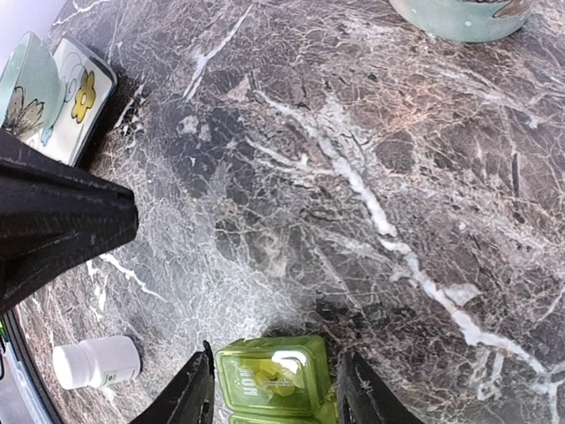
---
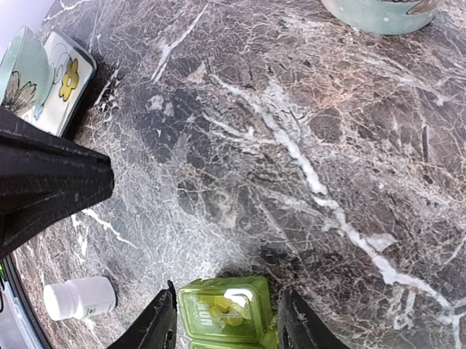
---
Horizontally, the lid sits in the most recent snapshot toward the left.
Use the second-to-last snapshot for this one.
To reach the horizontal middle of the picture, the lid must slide right.
